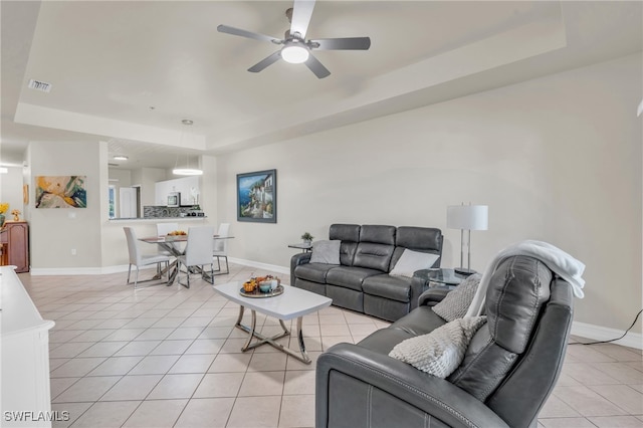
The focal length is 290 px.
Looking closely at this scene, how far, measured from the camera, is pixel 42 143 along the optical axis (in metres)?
5.29

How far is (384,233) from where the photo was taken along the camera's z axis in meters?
3.80

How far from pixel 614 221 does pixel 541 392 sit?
2584 millimetres

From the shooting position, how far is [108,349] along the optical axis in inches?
103

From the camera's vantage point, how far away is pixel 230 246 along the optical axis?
675cm

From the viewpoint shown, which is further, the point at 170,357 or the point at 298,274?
the point at 298,274

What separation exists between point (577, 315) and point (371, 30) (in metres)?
3.35

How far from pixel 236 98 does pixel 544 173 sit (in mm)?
3938

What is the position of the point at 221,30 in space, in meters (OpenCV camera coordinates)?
(-0.73, -1.35, 2.15)

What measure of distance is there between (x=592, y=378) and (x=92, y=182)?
7.25 metres

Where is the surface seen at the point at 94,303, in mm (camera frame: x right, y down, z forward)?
(-2937, 1166, 3799)

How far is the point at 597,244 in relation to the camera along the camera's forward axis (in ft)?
8.90

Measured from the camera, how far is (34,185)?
526 centimetres

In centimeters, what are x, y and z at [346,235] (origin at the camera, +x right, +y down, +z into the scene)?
(35, 31, 419)

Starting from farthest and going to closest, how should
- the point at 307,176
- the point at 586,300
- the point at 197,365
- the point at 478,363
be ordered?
the point at 307,176, the point at 586,300, the point at 197,365, the point at 478,363

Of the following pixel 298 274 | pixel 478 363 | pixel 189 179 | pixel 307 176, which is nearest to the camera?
pixel 478 363

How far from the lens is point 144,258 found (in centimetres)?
468

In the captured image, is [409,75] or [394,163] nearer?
[409,75]

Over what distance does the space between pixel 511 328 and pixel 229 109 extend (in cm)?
474

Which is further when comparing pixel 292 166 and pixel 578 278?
pixel 292 166

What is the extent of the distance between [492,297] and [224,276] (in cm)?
488

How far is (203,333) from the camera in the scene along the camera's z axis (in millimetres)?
2934

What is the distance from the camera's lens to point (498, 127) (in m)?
3.21
